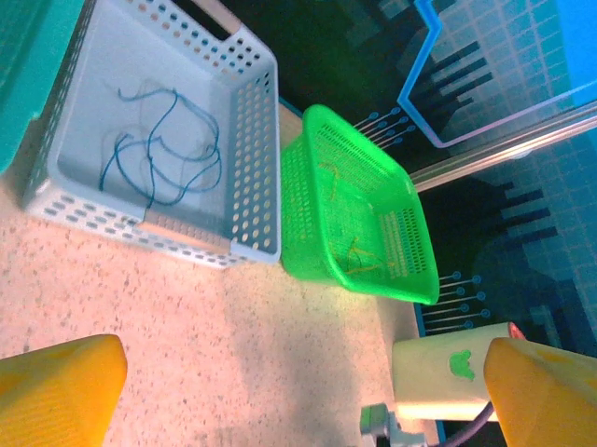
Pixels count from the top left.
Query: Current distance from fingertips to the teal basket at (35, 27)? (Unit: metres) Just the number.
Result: 0.255
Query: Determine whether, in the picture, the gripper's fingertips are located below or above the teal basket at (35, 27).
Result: below
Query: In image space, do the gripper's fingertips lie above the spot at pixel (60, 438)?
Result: yes
